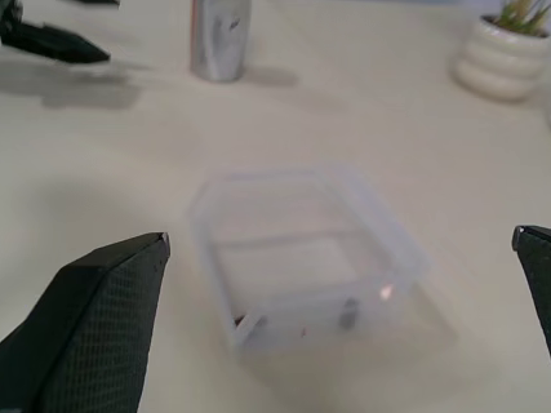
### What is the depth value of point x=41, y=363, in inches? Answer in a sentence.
The range from the camera to point x=41, y=363 is 2.4 inches.

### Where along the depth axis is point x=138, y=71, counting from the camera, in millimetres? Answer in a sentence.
Point x=138, y=71 sits 480 millimetres from the camera.

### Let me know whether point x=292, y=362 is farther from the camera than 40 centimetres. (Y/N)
N

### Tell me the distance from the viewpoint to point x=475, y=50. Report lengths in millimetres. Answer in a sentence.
From where the picture was taken, point x=475, y=50 is about 549 millimetres away.

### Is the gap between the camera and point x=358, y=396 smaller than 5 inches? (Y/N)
N

